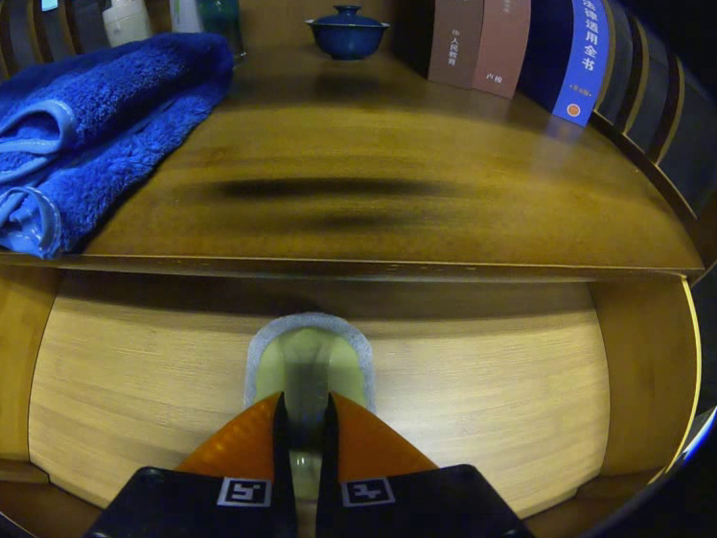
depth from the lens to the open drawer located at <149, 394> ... 16.1 centimeters
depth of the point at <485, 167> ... 12.7 centimeters
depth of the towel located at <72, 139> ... 6.5 centimeters
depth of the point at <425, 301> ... 21.9 centimeters
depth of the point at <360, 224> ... 10.0 centimeters
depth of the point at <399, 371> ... 19.0 centimeters
